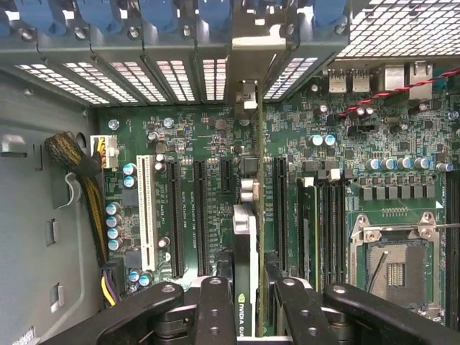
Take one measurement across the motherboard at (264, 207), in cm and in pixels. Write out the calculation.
Real size ≈ 27.0 cm
Endpoints: (107, 210), (445, 205)
Size in pixels = √((445 - 107)² + (210 - 205)²) = 338 px
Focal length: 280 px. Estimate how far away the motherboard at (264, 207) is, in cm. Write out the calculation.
Depth = focal length × real size / size in pixels = 280 × 27.0 / 338 = 22.4 cm
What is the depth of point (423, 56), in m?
0.19
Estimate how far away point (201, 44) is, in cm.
11.0
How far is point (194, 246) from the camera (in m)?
0.22
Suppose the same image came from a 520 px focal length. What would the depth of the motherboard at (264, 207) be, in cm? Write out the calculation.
Depth = focal length × real size / size in pixels = 520 × 27.0 / 338 = 41.5 cm
